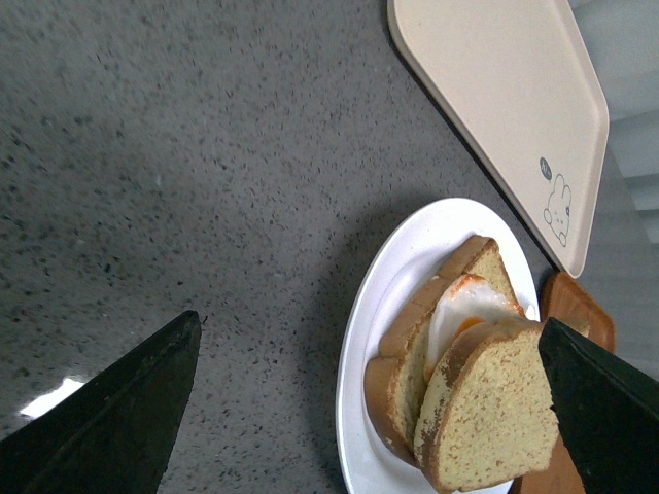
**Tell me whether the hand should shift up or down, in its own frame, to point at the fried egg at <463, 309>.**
down

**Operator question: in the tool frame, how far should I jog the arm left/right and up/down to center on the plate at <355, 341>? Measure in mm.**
right: 4 mm; down: 68 mm

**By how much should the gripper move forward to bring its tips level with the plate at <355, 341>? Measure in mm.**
around 74 mm

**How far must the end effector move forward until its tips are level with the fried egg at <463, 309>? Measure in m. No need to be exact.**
around 0.12 m

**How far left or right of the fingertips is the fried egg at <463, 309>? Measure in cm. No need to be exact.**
right: 7 cm

